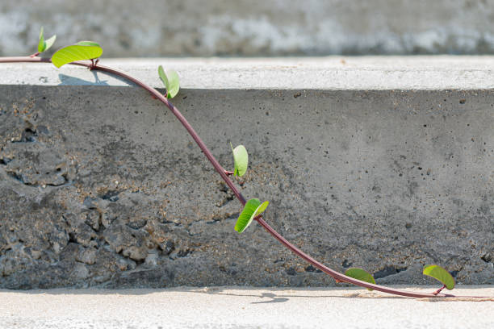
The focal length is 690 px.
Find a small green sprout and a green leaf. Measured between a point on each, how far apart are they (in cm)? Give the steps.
Small green sprout: pixel (440, 275), depth ≈ 73.5 cm
Green leaf: pixel (75, 54), depth ≈ 75.2 cm
Offset in the image plane ≈ 45.8 cm
Depth offset = 75.2 - 73.5 = 1.7 cm
Distance = √(offset in the image plane² + depth offset²) = √(45.8² + 1.7²) = 45.8 cm
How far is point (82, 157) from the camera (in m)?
0.78
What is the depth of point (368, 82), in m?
0.79
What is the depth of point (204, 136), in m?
0.78
